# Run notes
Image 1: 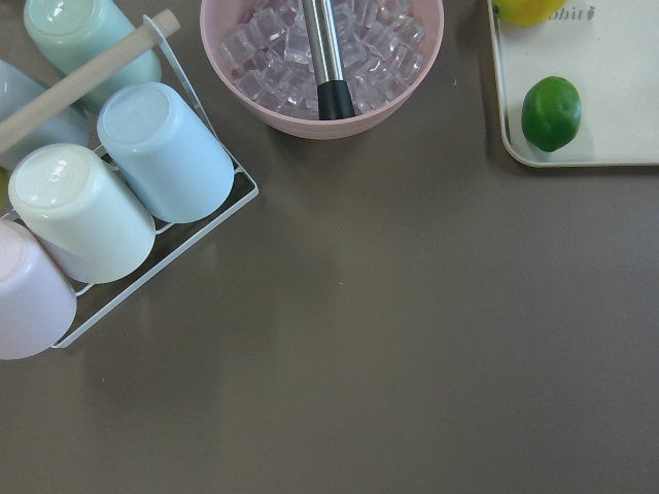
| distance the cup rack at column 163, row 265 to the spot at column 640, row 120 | 485mm |
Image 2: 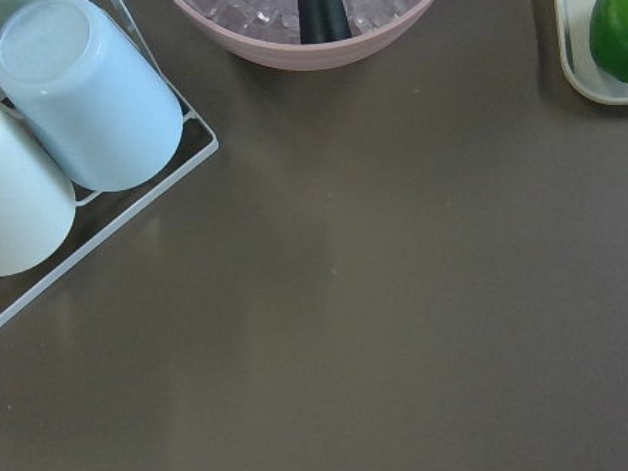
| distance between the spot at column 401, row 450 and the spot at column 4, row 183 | 274mm |
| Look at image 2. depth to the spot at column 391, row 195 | 442mm |
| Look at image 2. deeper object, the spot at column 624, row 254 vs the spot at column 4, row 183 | the spot at column 624, row 254 |
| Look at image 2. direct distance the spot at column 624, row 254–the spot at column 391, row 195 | 155mm |
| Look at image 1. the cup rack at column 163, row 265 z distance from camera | 437mm |
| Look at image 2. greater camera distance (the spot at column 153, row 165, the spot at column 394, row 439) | the spot at column 394, row 439 |
